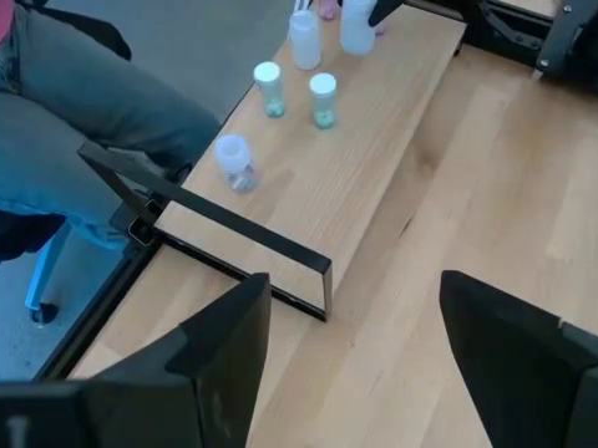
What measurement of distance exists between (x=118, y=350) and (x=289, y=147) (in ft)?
0.90

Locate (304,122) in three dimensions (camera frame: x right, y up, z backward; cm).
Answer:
(0.7, 11.5, -45.4)

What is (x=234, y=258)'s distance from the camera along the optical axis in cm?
39.4

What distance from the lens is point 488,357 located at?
0.08 m

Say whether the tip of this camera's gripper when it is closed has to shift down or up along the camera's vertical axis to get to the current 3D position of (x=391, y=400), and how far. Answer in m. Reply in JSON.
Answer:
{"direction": "down", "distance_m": 0.149}

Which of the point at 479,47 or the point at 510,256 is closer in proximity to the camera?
the point at 510,256

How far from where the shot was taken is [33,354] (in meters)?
1.24

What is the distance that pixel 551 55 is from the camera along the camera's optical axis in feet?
1.58

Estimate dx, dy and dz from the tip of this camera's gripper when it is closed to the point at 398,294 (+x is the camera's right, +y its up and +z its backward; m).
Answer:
(0.086, -0.055, -0.303)

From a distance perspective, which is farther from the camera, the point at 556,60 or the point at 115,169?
the point at 556,60

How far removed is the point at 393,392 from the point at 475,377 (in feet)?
1.04

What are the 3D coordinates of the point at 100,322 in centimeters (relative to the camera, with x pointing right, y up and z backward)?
(-20.7, -10.4, -43.3)

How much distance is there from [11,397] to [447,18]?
1.909ft

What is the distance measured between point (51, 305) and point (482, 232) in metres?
1.31

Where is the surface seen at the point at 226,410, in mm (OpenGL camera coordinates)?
(-13, -33, -71)

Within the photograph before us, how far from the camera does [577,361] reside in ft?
0.19

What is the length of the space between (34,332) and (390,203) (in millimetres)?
1273

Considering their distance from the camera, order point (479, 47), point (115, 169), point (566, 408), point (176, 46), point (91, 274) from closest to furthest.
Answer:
point (566, 408), point (115, 169), point (479, 47), point (91, 274), point (176, 46)

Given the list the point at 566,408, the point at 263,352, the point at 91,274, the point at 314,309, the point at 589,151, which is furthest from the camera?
the point at 91,274

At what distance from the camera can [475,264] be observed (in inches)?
16.35

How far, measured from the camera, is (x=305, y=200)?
16.34 inches

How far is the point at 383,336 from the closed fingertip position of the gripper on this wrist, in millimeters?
311

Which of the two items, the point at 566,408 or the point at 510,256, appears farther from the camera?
the point at 510,256

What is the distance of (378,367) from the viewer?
38.5cm

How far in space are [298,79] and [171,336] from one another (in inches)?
17.85

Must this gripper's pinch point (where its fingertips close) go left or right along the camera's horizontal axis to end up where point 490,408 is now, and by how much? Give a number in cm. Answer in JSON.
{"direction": "right", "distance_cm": 2.2}

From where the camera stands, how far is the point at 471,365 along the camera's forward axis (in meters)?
0.09
